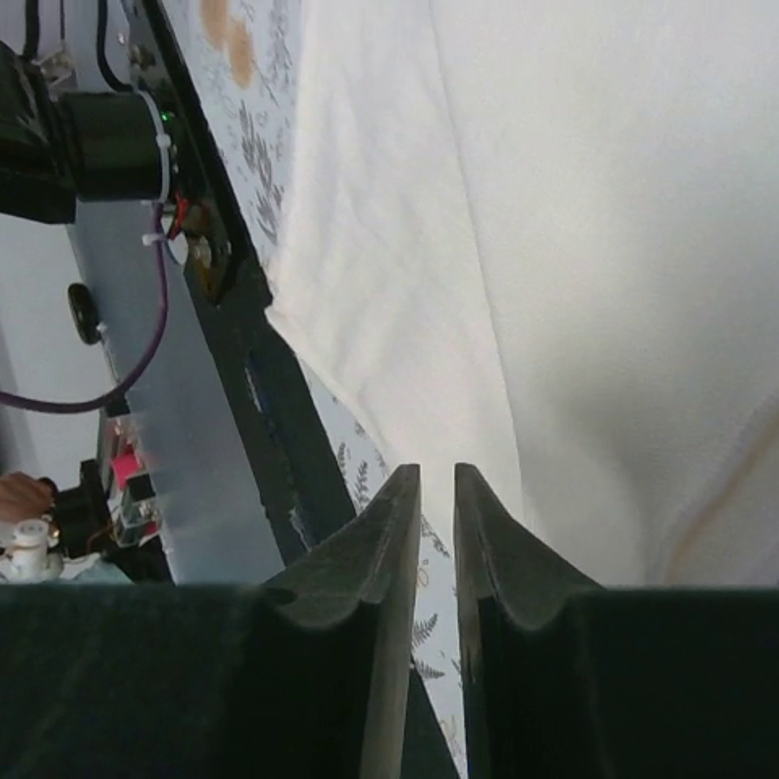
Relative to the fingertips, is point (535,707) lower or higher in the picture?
lower
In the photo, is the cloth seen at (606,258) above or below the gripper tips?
above
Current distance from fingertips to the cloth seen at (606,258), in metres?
roughly 0.068 metres
